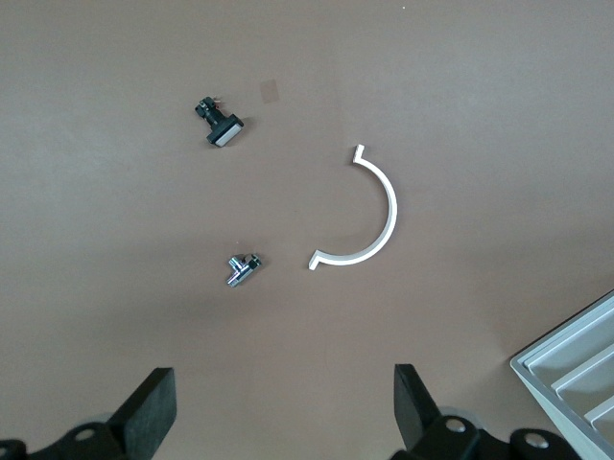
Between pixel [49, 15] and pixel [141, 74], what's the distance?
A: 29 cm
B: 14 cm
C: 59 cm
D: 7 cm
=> B
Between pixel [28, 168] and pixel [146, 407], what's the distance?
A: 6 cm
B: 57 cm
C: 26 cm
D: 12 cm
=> B
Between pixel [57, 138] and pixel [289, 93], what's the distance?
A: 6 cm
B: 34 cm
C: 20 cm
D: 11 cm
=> B
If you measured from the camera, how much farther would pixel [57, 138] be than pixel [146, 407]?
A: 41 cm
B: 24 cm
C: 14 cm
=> A
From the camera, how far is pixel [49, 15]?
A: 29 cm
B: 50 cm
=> B
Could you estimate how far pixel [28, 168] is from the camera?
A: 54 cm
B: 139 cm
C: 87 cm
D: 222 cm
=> A
